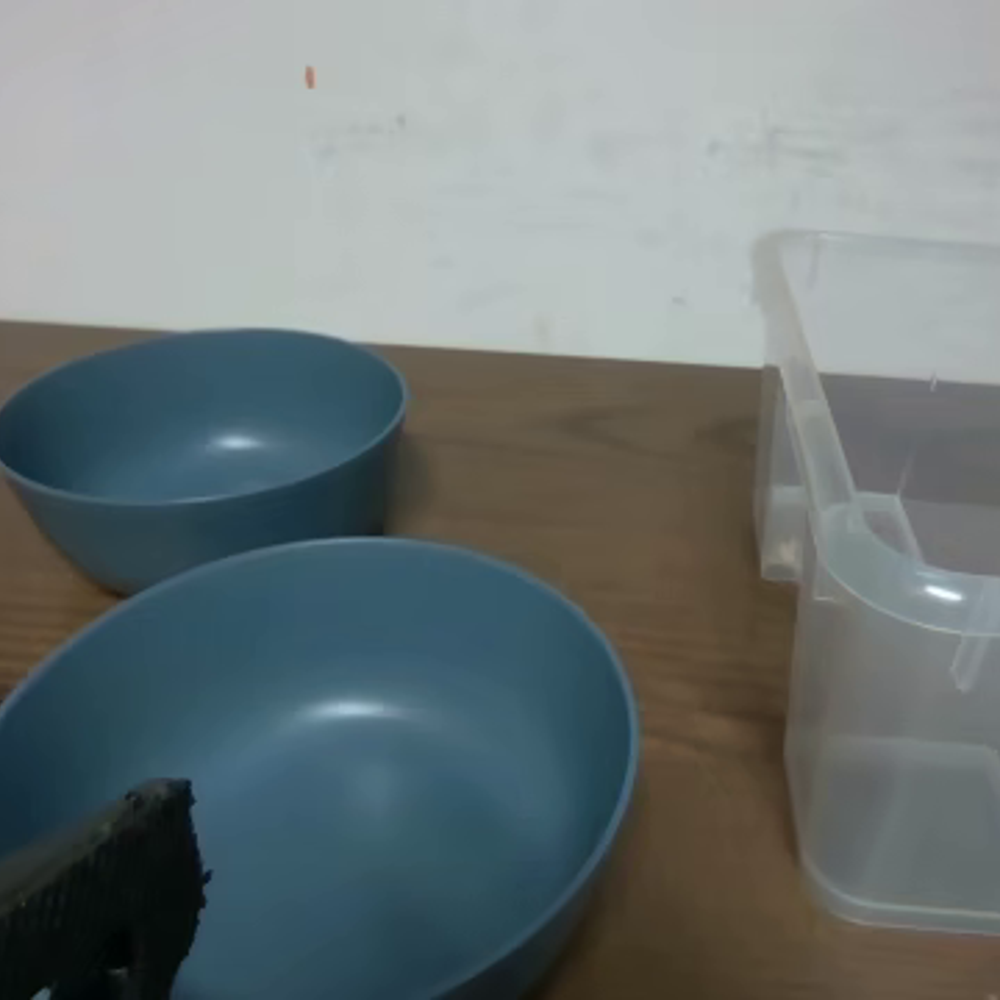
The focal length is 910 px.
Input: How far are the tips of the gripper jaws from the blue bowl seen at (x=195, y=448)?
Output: 427 millimeters.
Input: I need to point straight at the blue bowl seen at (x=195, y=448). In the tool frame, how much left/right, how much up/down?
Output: 214 millimeters left / 106 millimeters down.
